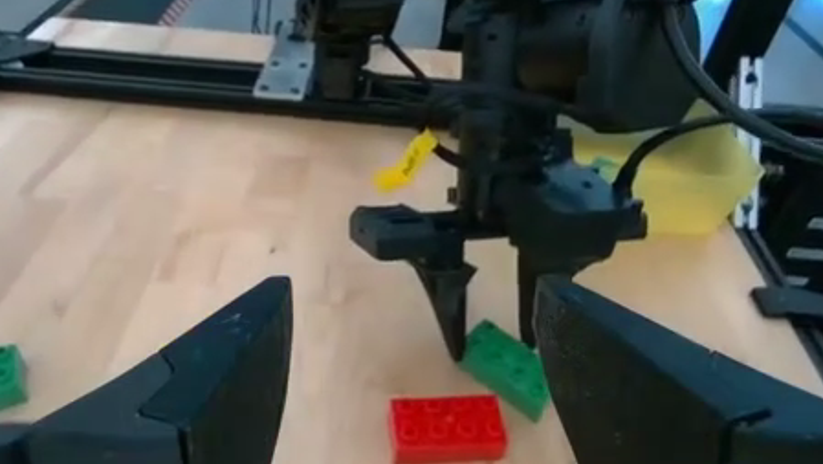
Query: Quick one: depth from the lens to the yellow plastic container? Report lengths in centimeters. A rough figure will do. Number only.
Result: 46
